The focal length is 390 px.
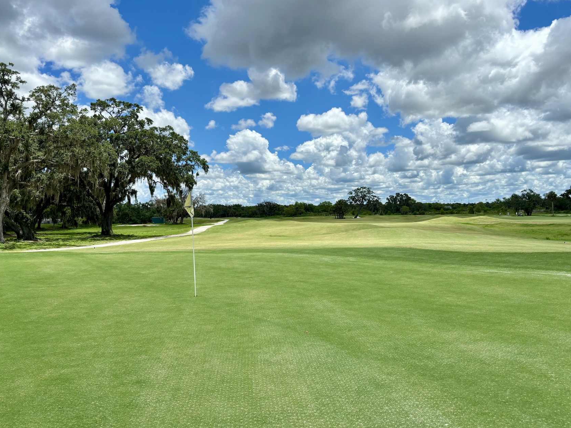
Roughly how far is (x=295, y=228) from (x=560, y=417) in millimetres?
50725

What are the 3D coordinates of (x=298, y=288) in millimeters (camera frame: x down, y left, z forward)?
(1986, -348, 10360)

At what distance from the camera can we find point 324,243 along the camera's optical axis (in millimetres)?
31106

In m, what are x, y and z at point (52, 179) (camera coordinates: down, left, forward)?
(-3.01, 20.43, 35.00)

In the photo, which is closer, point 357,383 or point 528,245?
point 357,383

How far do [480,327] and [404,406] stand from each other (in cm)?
332

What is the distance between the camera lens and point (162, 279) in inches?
477

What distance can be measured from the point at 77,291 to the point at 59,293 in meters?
0.41

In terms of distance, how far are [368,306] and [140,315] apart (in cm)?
468

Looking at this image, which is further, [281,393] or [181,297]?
[181,297]

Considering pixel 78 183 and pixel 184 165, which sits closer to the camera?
pixel 78 183

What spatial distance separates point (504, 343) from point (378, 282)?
18.1 feet

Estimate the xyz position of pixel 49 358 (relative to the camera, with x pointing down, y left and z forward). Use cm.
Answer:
(203, 330, 552)

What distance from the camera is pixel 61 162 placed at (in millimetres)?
32863

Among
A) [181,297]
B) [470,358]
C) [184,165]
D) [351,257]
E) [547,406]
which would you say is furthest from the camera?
[184,165]

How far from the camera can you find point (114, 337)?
6422mm

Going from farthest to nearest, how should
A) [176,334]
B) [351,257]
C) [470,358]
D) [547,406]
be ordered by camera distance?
[351,257] → [176,334] → [470,358] → [547,406]

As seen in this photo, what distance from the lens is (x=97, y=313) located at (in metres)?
8.04

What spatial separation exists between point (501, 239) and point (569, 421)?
33.9 metres

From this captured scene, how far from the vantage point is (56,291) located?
1028cm

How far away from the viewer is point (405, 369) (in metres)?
4.85

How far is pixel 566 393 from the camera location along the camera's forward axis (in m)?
4.03

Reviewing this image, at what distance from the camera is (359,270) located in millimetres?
13734
